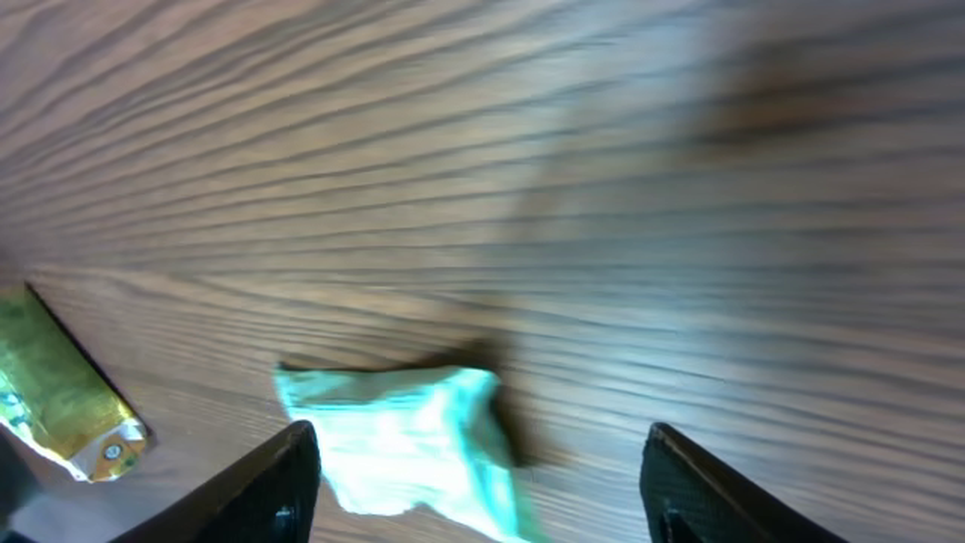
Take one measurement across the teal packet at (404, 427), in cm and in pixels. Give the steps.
True span ~ 5.8 cm
Edges: (404, 372), (406, 512)
Span in pixels = sqrt((406 - 404)**2 + (512 - 372)**2) = 140 px
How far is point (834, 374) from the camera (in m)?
0.136
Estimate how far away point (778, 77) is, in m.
0.112
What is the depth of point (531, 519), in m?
0.216
